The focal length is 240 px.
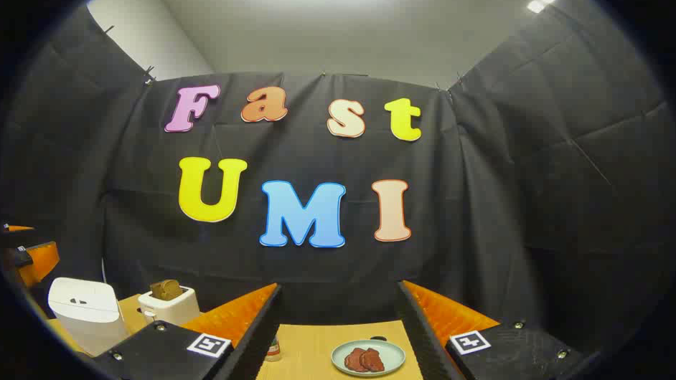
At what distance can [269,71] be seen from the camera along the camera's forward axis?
106.8 centimetres

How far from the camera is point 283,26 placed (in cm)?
179.4

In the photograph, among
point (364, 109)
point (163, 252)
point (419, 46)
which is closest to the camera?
point (163, 252)

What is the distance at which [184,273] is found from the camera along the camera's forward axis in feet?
2.622

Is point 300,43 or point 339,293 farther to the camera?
point 300,43

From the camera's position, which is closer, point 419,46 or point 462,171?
point 462,171

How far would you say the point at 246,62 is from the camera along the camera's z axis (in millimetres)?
2351

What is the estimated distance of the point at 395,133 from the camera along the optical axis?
3.484ft

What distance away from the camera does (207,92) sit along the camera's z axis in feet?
3.187

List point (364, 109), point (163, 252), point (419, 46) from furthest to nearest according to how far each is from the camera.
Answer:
point (419, 46) > point (364, 109) > point (163, 252)

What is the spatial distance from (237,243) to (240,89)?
856 mm

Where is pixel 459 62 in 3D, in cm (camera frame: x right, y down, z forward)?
(132.7, -158.4, 188.5)

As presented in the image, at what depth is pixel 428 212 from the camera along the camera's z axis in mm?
955

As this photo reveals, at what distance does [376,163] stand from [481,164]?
0.493 meters

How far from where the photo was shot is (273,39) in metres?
1.974

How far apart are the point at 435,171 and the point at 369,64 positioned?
77.02 inches

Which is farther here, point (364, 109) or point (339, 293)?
point (364, 109)

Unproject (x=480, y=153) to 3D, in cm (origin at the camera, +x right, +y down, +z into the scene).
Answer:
(66.7, -19.6, 92.1)

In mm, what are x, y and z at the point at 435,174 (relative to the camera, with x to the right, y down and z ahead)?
(458, -82, 1011)

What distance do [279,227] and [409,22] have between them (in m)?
2.258

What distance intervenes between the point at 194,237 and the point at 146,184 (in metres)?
0.400

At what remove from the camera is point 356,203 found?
3.115 ft

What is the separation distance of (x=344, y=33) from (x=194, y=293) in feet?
8.507
